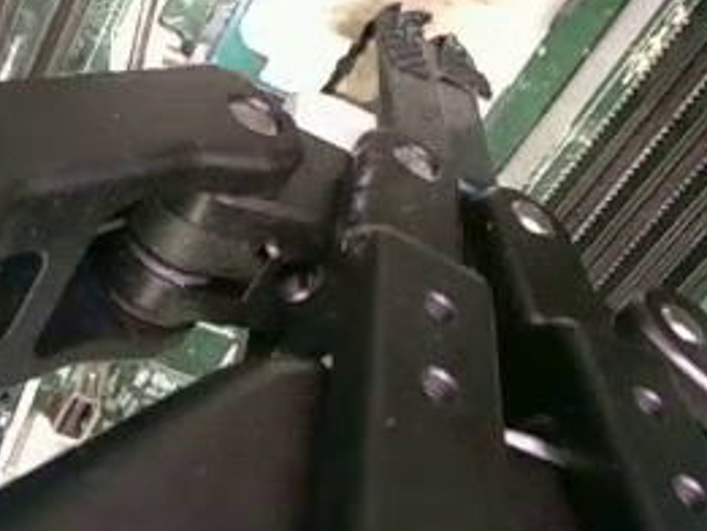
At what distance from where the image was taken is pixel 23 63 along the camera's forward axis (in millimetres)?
176

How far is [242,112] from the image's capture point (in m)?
0.112

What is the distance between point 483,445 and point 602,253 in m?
0.128

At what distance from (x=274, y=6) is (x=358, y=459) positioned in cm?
10.6

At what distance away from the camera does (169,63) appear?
17.6cm

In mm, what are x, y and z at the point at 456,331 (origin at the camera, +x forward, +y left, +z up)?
(92, -9, -5)

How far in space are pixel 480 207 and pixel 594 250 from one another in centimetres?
8.1

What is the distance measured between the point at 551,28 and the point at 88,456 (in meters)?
0.122

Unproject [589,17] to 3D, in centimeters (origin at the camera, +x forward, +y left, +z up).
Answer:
(17.1, -3.8, 4.0)

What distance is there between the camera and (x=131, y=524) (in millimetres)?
66

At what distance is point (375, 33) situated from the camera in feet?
0.521

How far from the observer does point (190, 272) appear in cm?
10.7

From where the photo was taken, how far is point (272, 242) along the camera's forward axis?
0.357ft

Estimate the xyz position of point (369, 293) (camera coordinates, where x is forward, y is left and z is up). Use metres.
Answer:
(0.090, -0.001, -0.002)

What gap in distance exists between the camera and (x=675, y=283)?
0.676ft

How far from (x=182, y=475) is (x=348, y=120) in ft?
0.270

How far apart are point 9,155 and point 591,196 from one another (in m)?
0.129

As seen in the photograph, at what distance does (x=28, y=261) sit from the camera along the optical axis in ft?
0.312
